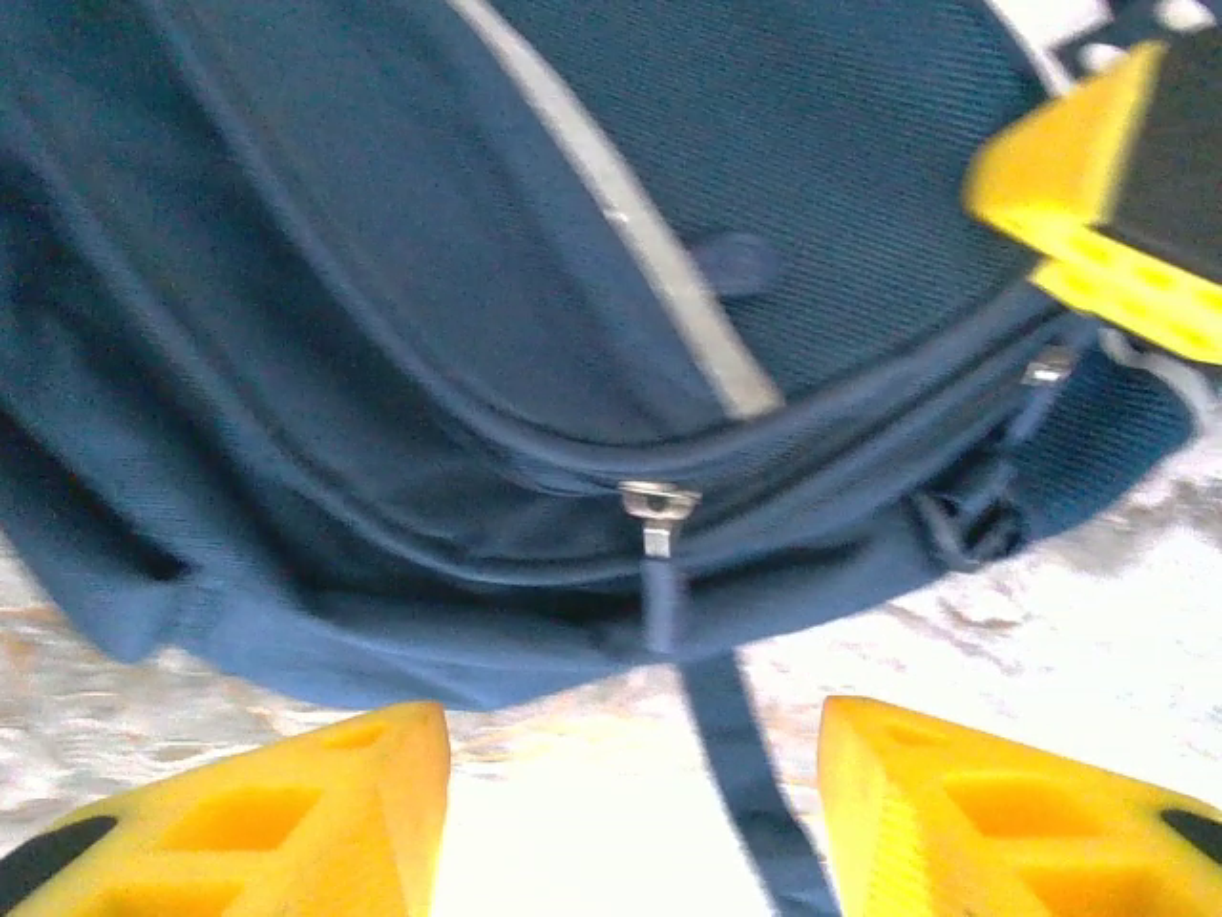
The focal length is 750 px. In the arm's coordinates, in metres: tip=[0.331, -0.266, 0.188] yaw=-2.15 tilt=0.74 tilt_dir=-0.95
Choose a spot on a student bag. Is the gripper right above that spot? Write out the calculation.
Student bag: at (382, 287)
Where the gripper would land: (499, 686)
Offset right in the image ≈ -0.035 m
Offset up in the image ≈ 0.074 m
Image right, in the arm's axes = (cos(yaw), sin(yaw)) = (cos(-2.15), sin(-2.15)) = (-0.547, -0.837)
Image up, in the arm's axes = (-sin(yaw), cos(yaw)) = (0.837, -0.547)
Move = offset right × image right + offset up × image up = -0.035 × (-0.547, -0.837) + 0.074 × (0.837, -0.547) = (0.081, -0.011) m
Target = tip + move = (0.331, -0.266) + (0.081, -0.011) = (0.412, -0.277) m
Length of the move = √(0.081² + (-0.011)²) = 0.082 m
Lined up (within 0.02 m)? 0.082 ≥ 0.02, so no
